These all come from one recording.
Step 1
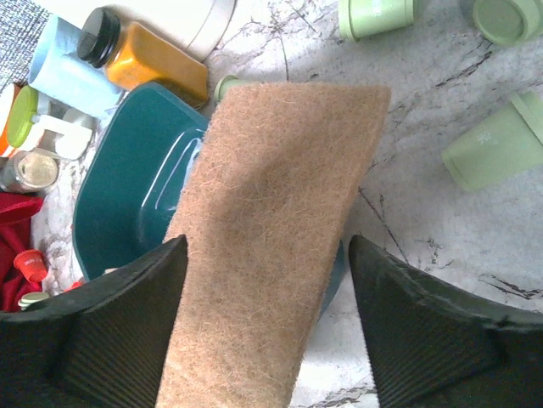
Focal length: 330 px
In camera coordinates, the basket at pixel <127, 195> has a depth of 33 cm.
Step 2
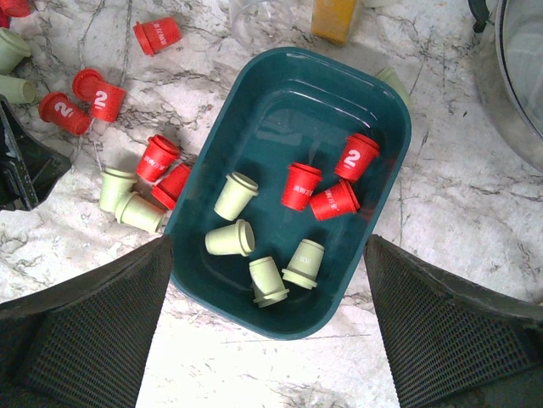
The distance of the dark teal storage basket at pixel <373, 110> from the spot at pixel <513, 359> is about 30 cm.
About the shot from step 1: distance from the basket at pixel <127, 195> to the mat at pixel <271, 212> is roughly 23 cm
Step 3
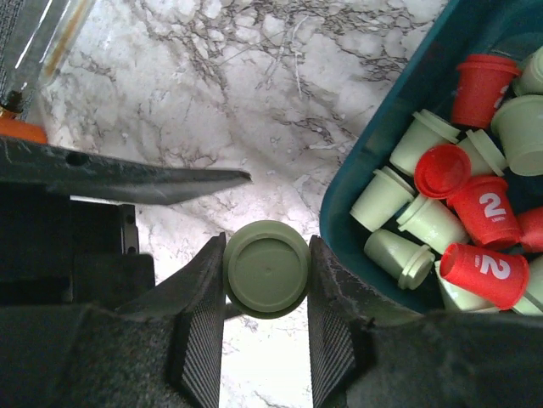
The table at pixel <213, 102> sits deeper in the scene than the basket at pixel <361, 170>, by 12 cm.
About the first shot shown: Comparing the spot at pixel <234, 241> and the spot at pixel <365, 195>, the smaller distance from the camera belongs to the spot at pixel <234, 241>.
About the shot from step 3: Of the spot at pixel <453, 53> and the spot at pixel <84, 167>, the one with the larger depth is the spot at pixel <453, 53>.
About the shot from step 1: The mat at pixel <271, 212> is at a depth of 15 cm.
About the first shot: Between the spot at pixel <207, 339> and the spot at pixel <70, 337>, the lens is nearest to the spot at pixel <70, 337>.
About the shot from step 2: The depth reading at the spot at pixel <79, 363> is 8 cm.
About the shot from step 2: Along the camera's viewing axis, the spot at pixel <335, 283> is 30 cm out.
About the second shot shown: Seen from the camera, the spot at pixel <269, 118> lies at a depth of 36 cm.
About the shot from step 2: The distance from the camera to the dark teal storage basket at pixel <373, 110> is 33 cm.
